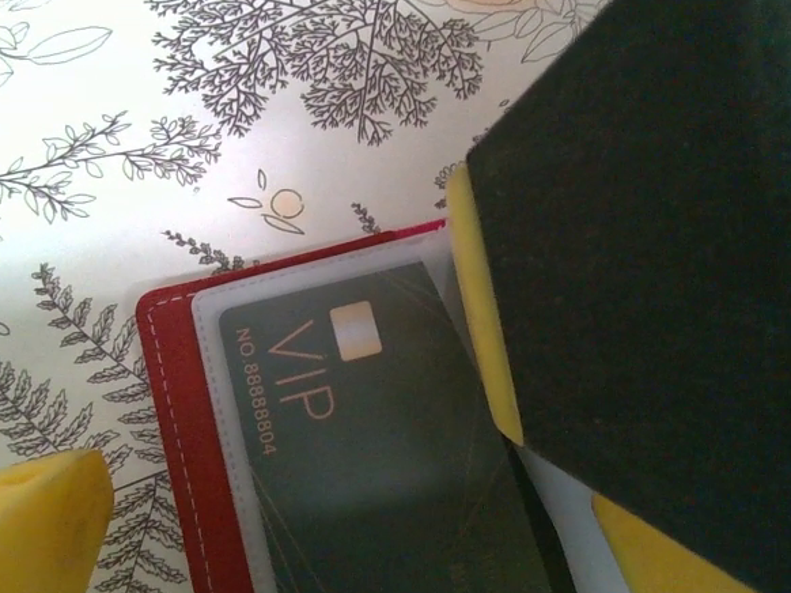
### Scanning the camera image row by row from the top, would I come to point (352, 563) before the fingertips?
no

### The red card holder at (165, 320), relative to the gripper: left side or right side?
left

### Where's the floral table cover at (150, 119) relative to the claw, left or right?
left

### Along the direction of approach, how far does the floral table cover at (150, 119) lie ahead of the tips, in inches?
2.4 inches

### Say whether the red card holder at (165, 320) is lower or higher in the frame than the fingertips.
higher

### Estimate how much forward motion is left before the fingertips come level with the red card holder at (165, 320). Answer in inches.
1.0 inches

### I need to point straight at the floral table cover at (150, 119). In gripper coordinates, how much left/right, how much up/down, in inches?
left: 2.1 inches and up: 2.0 inches

